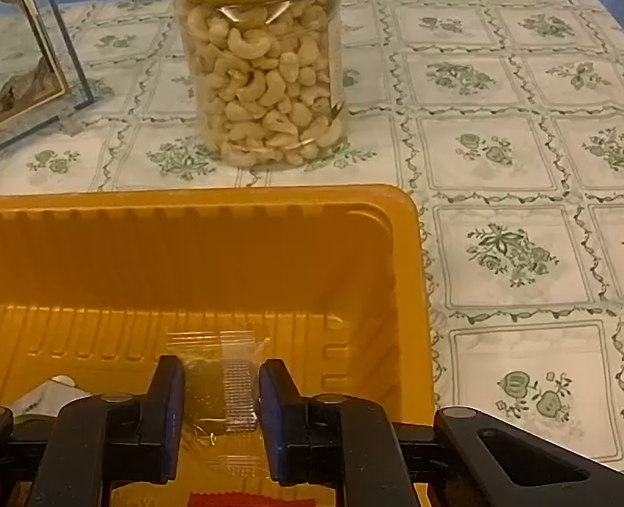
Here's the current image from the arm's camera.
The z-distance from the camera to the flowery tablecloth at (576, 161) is 36 cm.
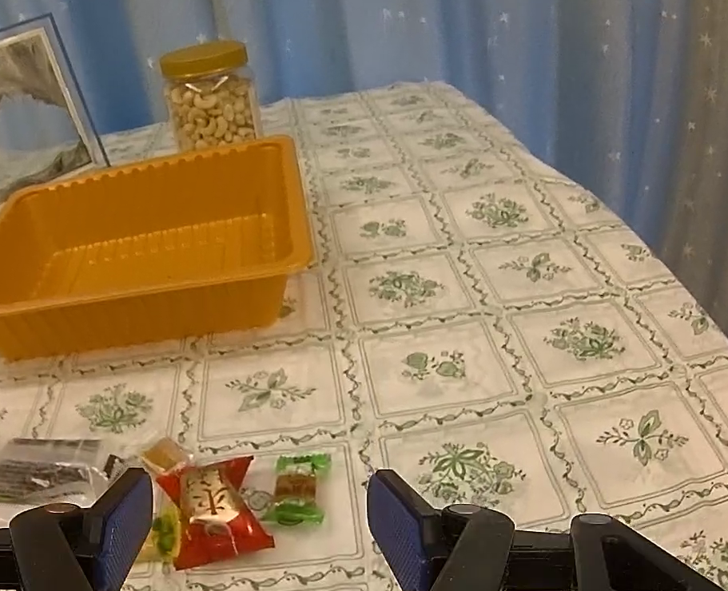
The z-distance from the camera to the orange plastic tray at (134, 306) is 36 cm.
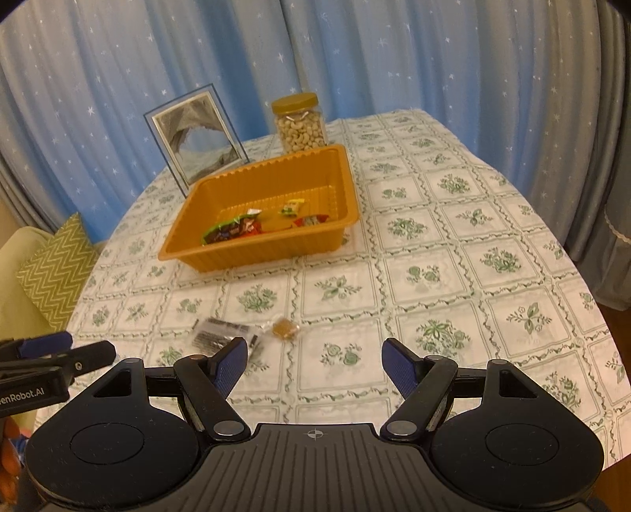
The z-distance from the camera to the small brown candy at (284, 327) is 30 cm.
